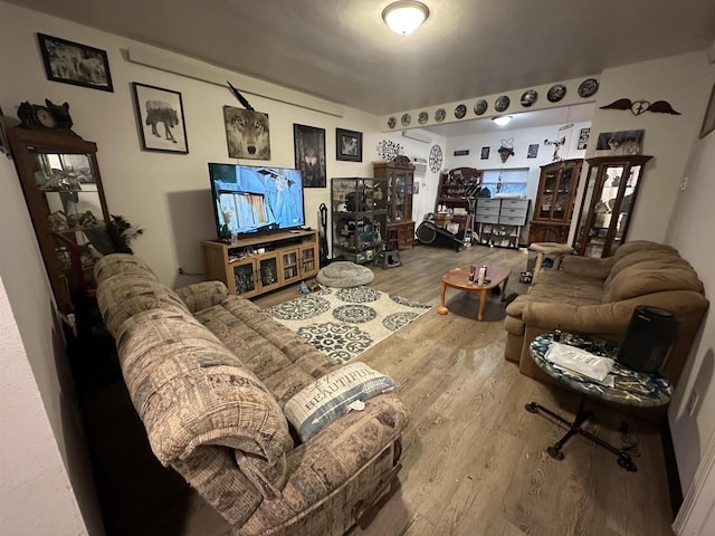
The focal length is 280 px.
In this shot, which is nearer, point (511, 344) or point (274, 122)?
point (511, 344)

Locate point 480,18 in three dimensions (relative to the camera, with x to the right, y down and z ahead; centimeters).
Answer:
(91, -184, 210)

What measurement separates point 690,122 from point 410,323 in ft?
10.8

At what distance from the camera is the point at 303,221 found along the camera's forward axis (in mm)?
3988

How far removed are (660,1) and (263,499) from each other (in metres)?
3.47

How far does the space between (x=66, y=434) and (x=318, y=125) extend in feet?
14.1

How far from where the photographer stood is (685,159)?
9.08 feet

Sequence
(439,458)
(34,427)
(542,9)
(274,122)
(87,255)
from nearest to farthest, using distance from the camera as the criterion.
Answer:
1. (34,427)
2. (439,458)
3. (542,9)
4. (87,255)
5. (274,122)

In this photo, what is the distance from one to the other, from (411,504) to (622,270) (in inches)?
89.4

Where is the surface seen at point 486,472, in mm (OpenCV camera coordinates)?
(631, 1003, 1392)

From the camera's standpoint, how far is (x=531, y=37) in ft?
7.77

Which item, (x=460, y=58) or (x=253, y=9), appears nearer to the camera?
(x=253, y=9)

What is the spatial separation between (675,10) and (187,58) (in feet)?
13.3

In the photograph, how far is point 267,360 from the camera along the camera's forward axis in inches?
61.2

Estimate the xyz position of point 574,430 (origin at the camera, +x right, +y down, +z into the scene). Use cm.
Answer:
(117, 87, 153)

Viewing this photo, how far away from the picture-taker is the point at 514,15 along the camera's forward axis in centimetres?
205

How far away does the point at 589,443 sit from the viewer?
5.05 ft

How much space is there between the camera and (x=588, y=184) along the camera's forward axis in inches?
130

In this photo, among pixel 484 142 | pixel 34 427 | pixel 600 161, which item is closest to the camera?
pixel 34 427

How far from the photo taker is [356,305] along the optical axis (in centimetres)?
321

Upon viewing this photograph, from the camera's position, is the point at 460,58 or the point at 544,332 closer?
the point at 544,332

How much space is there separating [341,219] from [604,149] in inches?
138

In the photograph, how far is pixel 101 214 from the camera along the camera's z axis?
2.45 metres
